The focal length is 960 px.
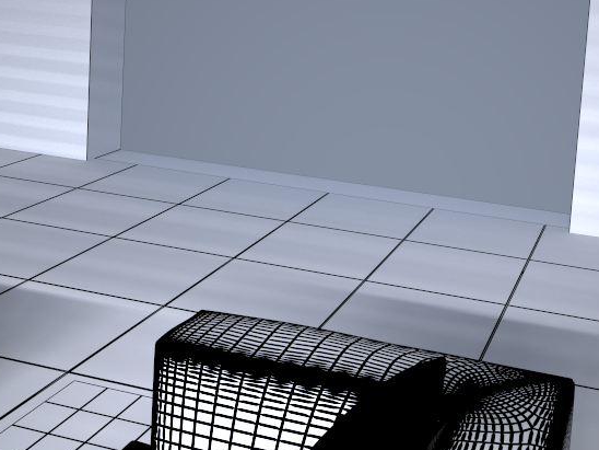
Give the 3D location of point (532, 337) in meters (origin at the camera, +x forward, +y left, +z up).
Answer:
(3.66, -0.87, -0.42)

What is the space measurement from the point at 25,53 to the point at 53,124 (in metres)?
0.46

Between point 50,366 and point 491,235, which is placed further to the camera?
point 491,235

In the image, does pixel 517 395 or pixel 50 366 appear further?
pixel 50 366

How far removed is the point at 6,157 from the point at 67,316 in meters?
2.46

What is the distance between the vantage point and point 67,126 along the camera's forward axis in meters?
5.87

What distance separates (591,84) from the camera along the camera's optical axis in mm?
4670

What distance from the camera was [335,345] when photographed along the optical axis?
2177 millimetres

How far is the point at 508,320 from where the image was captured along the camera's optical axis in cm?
381

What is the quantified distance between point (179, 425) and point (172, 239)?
2405 mm

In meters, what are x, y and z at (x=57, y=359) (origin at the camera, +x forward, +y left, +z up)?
(3.37, 0.78, -0.42)

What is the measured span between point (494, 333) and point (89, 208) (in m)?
2.24

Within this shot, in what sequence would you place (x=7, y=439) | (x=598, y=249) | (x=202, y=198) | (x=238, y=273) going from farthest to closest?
(x=202, y=198) → (x=598, y=249) → (x=238, y=273) → (x=7, y=439)

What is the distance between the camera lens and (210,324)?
2.28 metres

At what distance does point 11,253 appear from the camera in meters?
4.31

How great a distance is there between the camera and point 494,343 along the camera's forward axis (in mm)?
3601

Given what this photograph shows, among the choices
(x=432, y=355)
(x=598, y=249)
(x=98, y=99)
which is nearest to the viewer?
(x=432, y=355)

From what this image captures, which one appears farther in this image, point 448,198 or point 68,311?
point 448,198

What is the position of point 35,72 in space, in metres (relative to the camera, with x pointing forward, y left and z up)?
(5.86, 1.58, 0.91)

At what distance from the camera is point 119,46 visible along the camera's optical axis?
235 inches

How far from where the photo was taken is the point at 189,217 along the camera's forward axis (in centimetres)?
490

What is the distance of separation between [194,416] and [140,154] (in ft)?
13.3

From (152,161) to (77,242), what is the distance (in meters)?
1.54
